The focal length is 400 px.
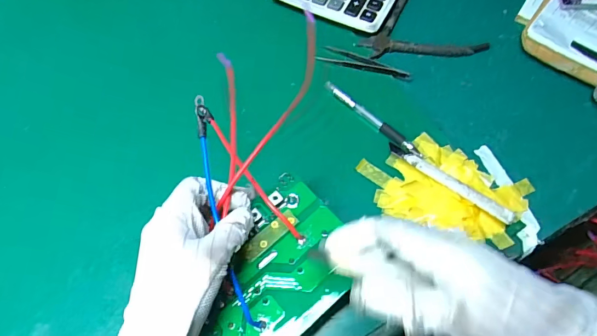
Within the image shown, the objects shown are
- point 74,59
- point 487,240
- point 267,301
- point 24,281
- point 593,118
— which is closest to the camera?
point 267,301

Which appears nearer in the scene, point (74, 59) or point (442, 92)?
point (442, 92)

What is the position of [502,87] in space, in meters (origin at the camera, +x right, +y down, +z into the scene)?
(0.235, -0.092, 0.458)

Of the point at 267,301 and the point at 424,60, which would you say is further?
the point at 424,60

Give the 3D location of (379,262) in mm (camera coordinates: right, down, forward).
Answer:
(56, 65, 273)

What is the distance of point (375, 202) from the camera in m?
0.403

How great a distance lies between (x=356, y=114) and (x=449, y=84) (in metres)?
0.117

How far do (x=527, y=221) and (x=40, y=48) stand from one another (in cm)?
66.7

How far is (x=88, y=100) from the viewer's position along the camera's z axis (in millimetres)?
599

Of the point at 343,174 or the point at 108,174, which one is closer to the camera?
the point at 343,174

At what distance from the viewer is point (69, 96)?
1.932ft

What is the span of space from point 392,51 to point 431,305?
0.330 meters

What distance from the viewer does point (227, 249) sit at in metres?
0.267

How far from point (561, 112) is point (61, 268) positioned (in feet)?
2.172

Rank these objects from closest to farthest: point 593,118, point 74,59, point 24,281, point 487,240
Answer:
1. point 487,240
2. point 593,118
3. point 24,281
4. point 74,59

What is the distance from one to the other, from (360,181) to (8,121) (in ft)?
1.618

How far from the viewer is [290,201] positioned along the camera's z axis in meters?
0.348

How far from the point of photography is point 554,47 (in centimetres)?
46.9

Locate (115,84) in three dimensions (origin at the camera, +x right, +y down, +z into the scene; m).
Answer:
(-0.284, -0.130, 0.617)

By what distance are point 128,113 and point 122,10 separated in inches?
6.07

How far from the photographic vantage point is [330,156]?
0.426 meters

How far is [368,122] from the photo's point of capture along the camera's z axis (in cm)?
43.7

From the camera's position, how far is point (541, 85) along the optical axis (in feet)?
1.507
